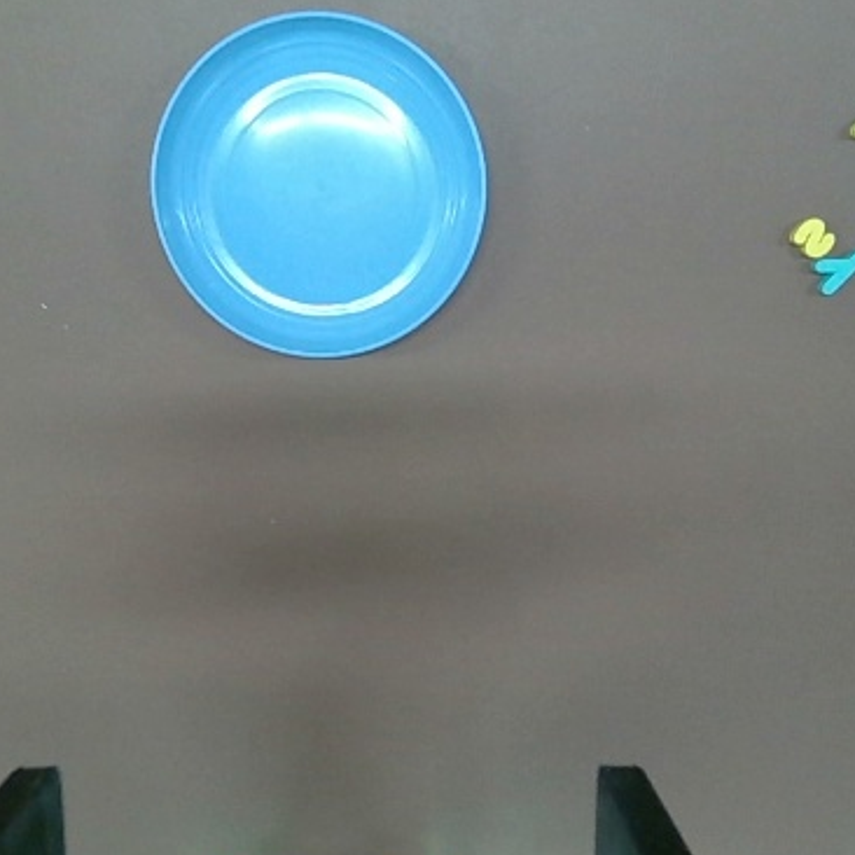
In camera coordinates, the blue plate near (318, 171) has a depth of 54.7 cm.
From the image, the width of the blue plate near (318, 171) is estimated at 19.7 cm.
